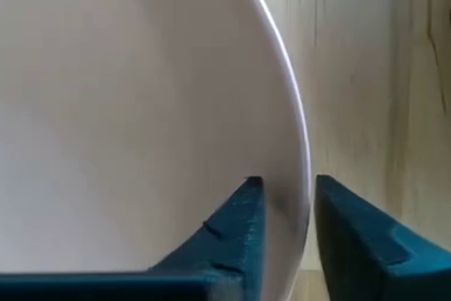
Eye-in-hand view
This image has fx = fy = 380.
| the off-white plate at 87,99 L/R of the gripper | Left |
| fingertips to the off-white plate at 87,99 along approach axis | 1.8 cm |
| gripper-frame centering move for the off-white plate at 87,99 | Left by 6.3 cm; up by 2.2 cm |
